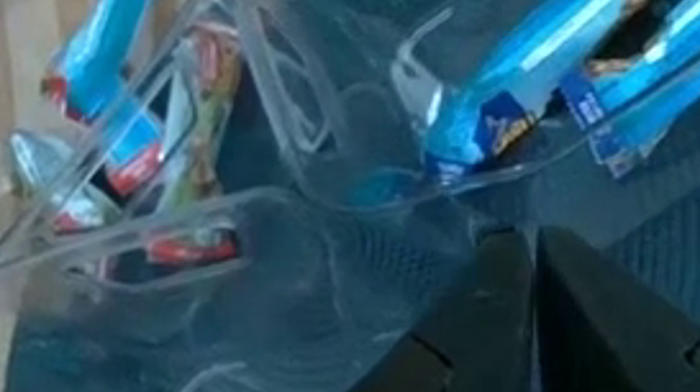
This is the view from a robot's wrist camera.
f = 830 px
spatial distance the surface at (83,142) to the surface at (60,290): 15.1 cm.
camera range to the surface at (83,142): 46.2 cm.
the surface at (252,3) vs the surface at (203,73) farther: The surface at (203,73).
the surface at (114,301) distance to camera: 34.1 cm.
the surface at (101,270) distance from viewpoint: 31.2 cm.
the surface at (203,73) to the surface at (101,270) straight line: 14.3 cm.
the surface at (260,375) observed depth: 36.0 cm.
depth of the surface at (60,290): 32.9 cm.
